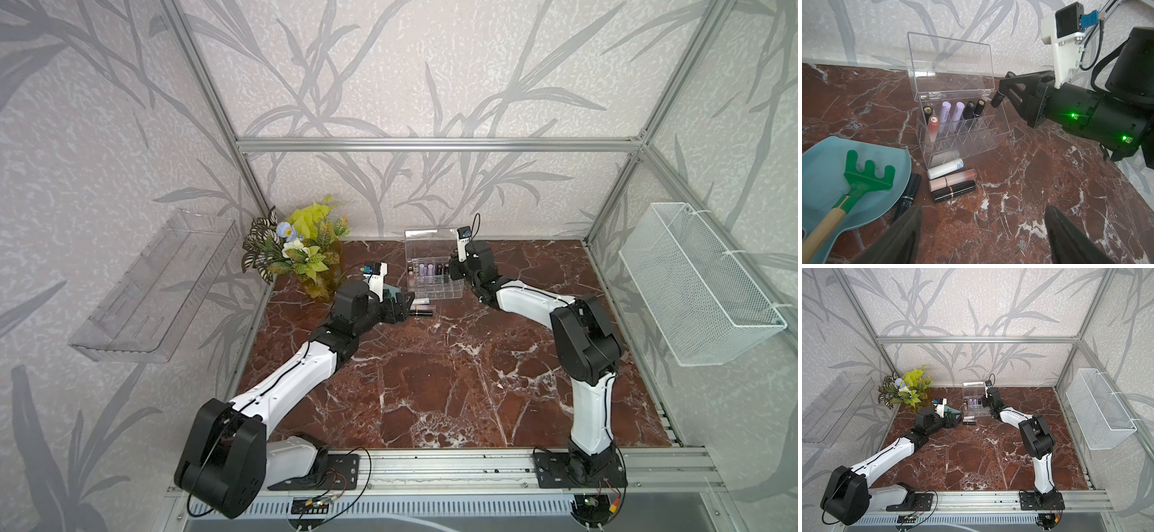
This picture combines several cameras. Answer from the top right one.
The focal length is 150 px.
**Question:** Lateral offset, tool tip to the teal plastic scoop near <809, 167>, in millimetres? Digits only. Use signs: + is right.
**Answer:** -256

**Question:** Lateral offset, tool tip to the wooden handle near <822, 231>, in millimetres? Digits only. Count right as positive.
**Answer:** -179

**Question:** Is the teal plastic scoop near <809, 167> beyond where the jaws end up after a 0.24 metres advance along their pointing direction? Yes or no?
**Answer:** No

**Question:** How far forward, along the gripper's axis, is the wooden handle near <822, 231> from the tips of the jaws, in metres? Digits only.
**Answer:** 0.040

